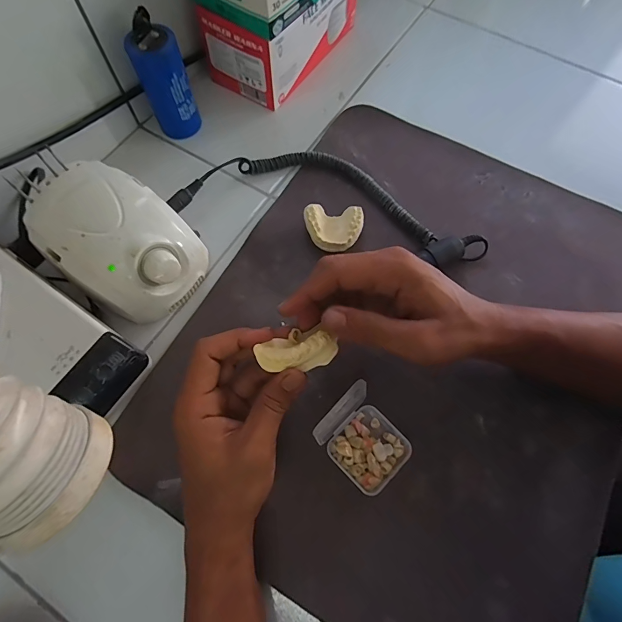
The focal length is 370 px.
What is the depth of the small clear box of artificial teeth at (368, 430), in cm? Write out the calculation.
Edges: (333, 406), (397, 472)
True size ≈ 7.4 cm
Apparent size = √((397 − 333)² + (472 − 406)²) = 92 px
Depth = focal length × true size / apparent size = 370 × 7.4 / 92 = 29.8 cm
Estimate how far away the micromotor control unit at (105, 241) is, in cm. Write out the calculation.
Edges: (33, 184), (178, 309)
True size ≈ 18.0 cm
Apparent size = √((178 − 33)² + (309 − 184)²) = 191 px
Depth = focal length × true size / apparent size = 370 × 18.0 / 191 = 34.9 cm
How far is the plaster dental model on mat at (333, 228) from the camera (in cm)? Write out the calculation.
Edges: (304, 224), (364, 224)
True size ≈ 6.1 cm
Apparent size = 364 − 304 = 60 px
Depth = focal length × true size / apparent size = 370 × 6.1 / 60 = 37.6 cm
